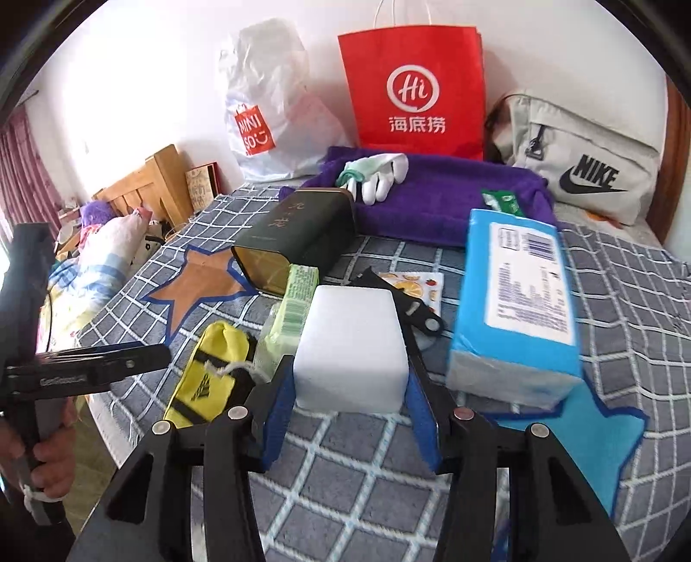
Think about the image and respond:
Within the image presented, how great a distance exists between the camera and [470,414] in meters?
0.074

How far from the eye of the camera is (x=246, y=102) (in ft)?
1.131

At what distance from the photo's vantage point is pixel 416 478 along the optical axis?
0.437ft

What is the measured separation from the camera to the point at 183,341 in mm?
237

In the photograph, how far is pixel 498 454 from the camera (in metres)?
0.061

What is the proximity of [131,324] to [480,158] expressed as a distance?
23.14 inches

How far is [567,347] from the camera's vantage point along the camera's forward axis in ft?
0.387

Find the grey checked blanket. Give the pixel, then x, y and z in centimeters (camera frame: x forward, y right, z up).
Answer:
(346, 489), at (13.6, -0.3, -12.4)

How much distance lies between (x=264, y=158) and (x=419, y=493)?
529 millimetres

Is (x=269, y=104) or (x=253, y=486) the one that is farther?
(x=269, y=104)

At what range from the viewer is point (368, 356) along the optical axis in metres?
0.110

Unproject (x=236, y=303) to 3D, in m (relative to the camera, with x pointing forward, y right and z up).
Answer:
(0.268, -0.123, -0.010)

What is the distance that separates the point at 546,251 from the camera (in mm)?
170

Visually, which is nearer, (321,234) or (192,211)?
(321,234)

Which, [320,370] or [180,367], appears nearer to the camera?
[320,370]

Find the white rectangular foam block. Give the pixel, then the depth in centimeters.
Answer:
(352, 350), 11.3 centimeters

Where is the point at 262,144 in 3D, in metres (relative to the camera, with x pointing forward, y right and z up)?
(0.409, -0.160, 0.271)

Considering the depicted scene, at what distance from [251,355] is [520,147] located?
0.478 meters

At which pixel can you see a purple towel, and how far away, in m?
[441,195], 0.351 m

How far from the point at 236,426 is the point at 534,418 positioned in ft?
0.607
